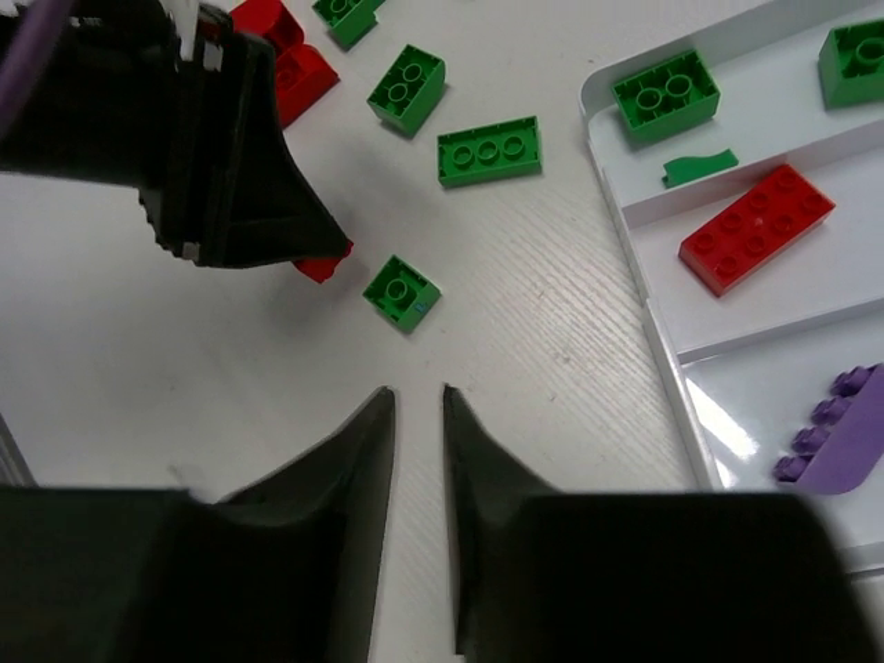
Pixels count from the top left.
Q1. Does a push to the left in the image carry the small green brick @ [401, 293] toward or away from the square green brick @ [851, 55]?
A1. away from

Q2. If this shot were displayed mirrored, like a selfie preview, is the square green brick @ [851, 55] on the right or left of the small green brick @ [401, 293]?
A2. left

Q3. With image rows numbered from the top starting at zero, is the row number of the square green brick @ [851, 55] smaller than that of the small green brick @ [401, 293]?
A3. yes

